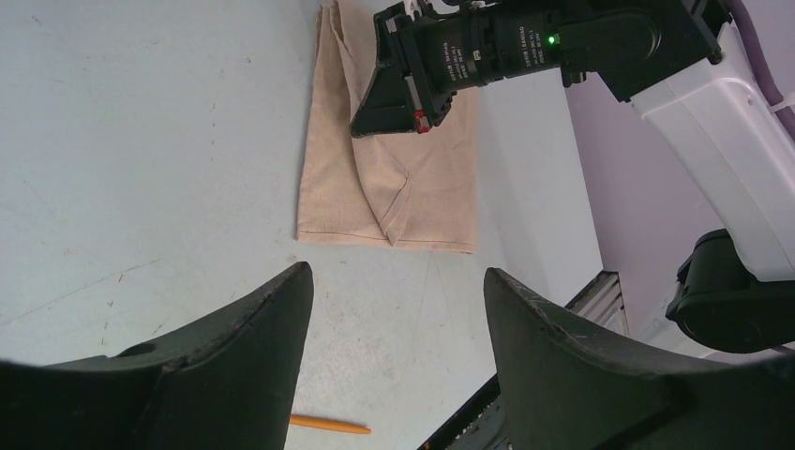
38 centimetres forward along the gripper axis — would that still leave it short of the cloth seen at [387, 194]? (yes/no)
no
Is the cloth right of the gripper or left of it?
Looks like left.
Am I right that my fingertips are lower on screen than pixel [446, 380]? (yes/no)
No.
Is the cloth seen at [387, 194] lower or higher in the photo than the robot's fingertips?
The cloth seen at [387, 194] is higher in the photo.
